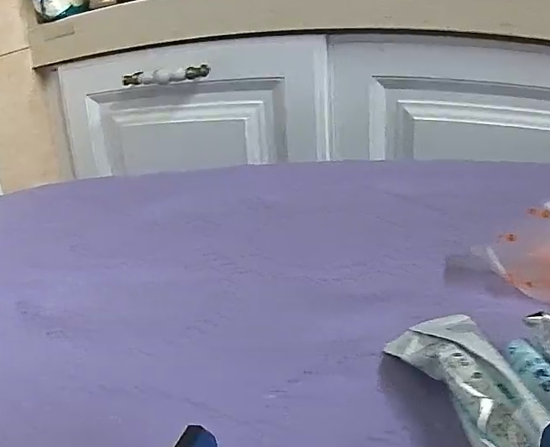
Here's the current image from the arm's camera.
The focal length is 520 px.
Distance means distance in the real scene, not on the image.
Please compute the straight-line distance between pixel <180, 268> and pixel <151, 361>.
8.6 cm
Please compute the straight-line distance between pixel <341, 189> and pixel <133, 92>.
37.8 cm
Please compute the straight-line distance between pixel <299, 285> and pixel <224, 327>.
5.1 cm
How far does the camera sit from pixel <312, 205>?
37.7 cm
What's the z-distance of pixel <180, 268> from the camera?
31.1 cm
